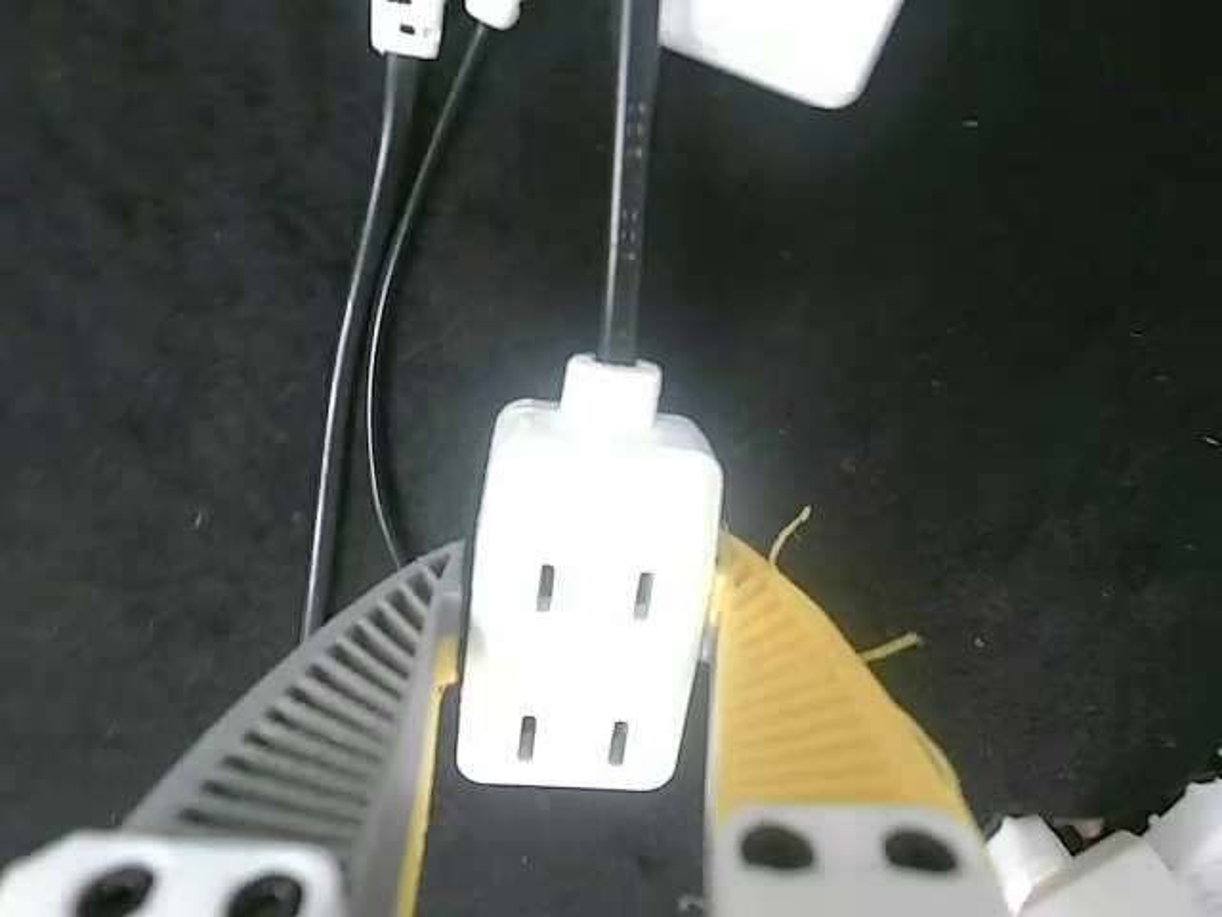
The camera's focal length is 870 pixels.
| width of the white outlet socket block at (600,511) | 3.1 centimeters |
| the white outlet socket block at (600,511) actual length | 6.0 centimeters |
